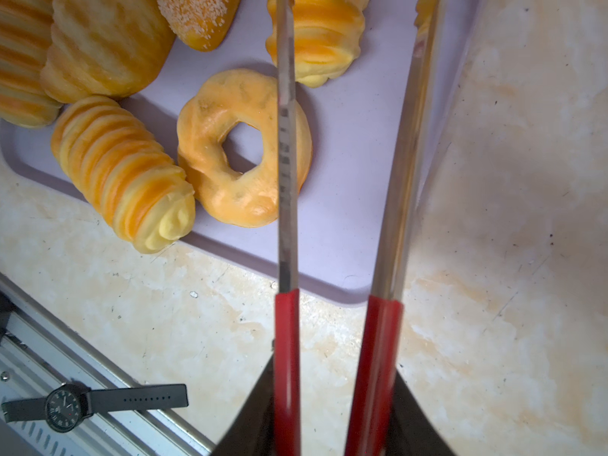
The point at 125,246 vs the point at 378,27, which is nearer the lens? the point at 378,27
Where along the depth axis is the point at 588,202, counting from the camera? 5.9 inches
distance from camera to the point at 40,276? 11.3 inches
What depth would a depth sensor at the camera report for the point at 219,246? 8.8 inches
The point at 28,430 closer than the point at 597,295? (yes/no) no
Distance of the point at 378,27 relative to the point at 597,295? 9.0 inches
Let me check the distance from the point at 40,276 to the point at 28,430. 6.2 inches
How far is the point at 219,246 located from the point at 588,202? 10.6 inches
